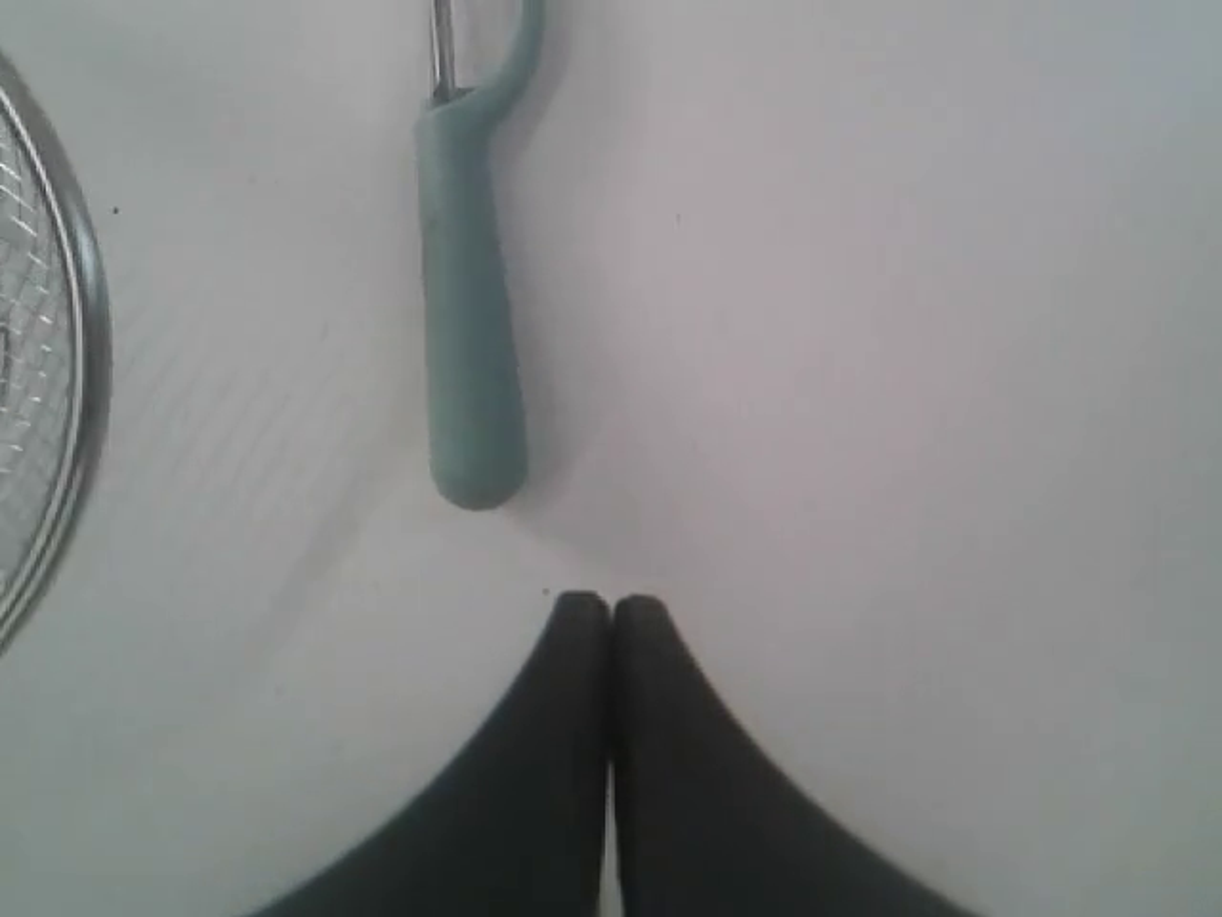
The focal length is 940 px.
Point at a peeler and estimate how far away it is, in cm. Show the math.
Pixel: (478, 415)
Endpoints: (465, 509), (479, 87)
Size in pixels = sqrt((479 - 465)^2 + (509 - 87)^2) = 422 px
Real size ≈ 10.2 cm
Distance = focal length * real size / size in pixels = 940 * 10.2 / 422 = 22.7 cm
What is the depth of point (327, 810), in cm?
24.3
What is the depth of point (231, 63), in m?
0.230
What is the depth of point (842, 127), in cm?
24.2
